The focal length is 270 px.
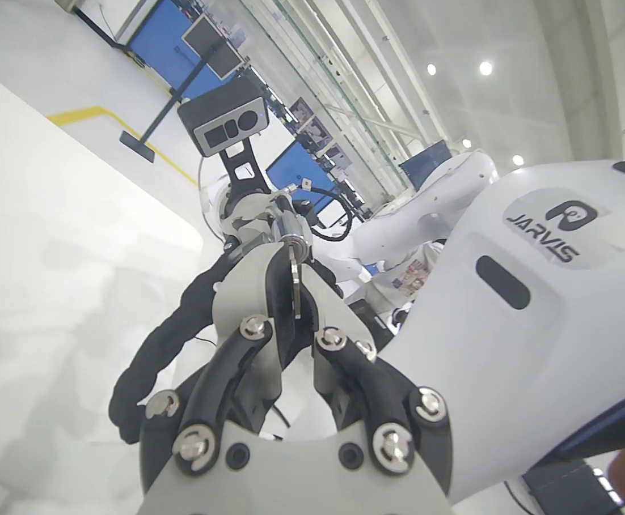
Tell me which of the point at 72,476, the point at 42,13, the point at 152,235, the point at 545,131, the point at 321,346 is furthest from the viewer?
the point at 545,131

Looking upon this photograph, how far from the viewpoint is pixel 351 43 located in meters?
5.171

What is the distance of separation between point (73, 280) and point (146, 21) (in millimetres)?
5032

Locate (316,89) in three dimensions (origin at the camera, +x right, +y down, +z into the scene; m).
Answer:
(0.080, -3.522, 5.690)

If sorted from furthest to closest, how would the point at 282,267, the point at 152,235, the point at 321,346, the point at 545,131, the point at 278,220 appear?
the point at 545,131
the point at 152,235
the point at 278,220
the point at 282,267
the point at 321,346

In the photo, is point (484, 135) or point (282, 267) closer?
point (282, 267)

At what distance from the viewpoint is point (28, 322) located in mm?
257

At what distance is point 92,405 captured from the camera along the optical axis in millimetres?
258

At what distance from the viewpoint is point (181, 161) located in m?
2.997

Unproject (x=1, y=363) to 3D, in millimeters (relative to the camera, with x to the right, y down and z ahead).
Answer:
(-294, 100, 216)

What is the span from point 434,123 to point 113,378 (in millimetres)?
6130

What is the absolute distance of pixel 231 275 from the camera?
0.108 m

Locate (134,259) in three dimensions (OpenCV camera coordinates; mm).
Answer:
(-306, 4, 441)

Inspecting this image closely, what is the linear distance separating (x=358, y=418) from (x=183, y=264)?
54.8 centimetres

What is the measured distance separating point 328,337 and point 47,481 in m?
0.301

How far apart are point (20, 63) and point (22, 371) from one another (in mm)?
2865

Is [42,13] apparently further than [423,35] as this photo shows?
No

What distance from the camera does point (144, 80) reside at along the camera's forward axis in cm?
364.4

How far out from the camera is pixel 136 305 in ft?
1.268

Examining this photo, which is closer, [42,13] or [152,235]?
[152,235]

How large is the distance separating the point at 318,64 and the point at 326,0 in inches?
40.19

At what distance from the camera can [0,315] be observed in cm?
23.8

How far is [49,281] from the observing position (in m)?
0.304
